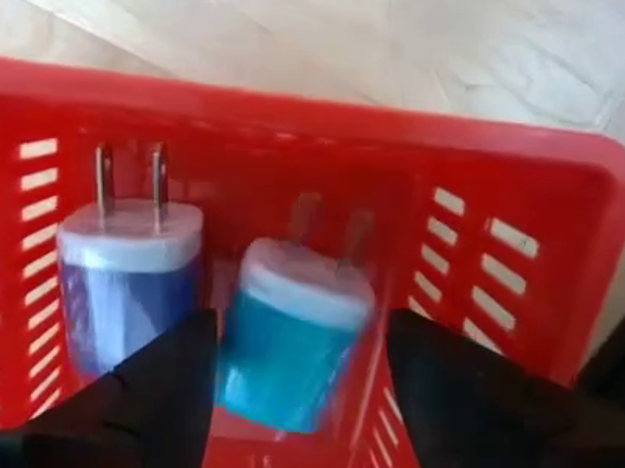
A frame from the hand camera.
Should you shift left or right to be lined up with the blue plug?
Left, I think.
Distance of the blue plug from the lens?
Around 10.1 centimeters.
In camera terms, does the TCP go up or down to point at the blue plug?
I'd say up.
